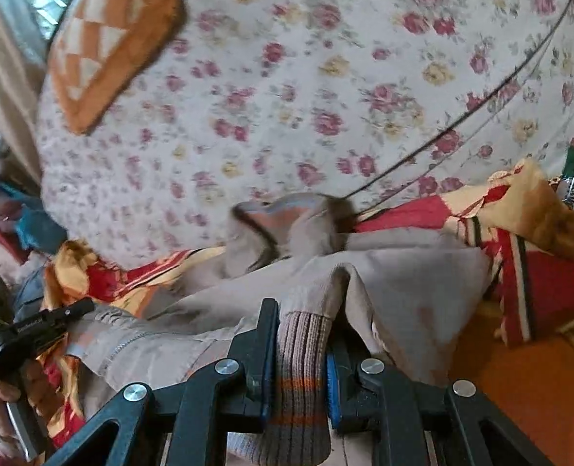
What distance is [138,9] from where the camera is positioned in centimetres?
28.3

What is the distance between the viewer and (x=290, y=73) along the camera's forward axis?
0.945 feet

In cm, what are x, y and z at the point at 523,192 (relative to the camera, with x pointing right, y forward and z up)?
(19.0, 18.6, 3.3)

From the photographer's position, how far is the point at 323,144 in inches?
11.66

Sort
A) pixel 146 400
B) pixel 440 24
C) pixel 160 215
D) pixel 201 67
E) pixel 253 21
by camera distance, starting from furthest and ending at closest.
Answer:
pixel 160 215 > pixel 201 67 > pixel 253 21 > pixel 440 24 > pixel 146 400

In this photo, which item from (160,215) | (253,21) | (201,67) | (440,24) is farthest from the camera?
(160,215)

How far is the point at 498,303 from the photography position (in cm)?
17.4

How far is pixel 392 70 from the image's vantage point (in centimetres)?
23.7

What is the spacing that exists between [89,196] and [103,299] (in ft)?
0.83

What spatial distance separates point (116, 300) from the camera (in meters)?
0.60

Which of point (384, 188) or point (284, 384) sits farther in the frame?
point (384, 188)

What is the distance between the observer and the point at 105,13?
0.30 meters

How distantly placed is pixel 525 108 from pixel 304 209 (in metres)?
0.25

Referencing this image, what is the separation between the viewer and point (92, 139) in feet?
1.63

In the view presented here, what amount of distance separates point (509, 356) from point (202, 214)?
400 millimetres

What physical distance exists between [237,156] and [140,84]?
210 mm

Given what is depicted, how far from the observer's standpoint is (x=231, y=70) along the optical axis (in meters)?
0.32

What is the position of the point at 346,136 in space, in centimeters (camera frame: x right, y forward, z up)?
(5.9, 28.2, 9.5)

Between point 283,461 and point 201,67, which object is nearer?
point 283,461

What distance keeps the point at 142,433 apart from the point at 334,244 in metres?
0.24

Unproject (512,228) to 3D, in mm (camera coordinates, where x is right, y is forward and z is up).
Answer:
(177, 188, 3)

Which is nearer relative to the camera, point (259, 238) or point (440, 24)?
point (440, 24)

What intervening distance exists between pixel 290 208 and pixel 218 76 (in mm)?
187
